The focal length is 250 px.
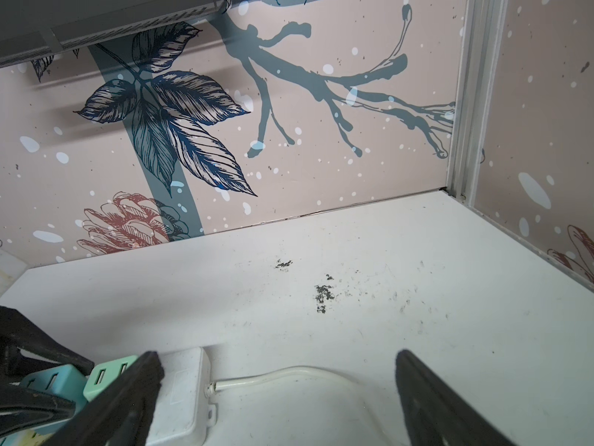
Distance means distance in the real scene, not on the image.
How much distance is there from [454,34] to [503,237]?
33.0 cm

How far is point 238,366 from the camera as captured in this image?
27.4 cm

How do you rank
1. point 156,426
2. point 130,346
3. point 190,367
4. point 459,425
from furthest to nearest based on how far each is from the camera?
point 130,346
point 190,367
point 156,426
point 459,425

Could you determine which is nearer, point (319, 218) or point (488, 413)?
point (488, 413)

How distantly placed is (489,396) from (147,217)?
2.033ft

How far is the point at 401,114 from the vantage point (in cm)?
50.4

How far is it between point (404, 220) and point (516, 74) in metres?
0.257

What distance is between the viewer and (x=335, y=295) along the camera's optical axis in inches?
13.37

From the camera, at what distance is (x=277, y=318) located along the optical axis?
32.0 centimetres

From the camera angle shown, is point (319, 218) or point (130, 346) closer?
point (130, 346)

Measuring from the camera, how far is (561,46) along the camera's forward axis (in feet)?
1.091

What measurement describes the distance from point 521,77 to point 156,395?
0.554 m

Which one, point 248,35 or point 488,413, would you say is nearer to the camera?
point 488,413

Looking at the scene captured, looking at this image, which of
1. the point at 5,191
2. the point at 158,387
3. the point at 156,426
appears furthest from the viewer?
the point at 5,191

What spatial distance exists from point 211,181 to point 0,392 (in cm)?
42.6

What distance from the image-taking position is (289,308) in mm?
332

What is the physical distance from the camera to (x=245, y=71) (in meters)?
0.451

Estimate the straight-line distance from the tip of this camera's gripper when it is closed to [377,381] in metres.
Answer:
0.195

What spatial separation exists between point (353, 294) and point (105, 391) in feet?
0.991

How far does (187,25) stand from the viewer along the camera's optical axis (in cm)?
41.2

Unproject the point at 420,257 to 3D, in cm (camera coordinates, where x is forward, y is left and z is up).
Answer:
(37.9, -17.8, -4.6)

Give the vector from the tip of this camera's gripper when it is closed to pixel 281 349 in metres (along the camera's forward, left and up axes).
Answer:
(0.190, 0.010, -0.085)

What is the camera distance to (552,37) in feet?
1.116

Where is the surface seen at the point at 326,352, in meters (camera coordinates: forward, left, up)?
(0.275, -0.031, -0.131)

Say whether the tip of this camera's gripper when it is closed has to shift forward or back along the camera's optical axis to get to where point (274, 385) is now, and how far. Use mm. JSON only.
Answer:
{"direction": "forward", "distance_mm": 159}

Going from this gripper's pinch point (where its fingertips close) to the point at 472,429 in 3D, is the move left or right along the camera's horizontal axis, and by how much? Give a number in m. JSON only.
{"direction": "right", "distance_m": 0.050}

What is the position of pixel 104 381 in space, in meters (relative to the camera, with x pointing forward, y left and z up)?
(0.194, 0.158, -0.122)
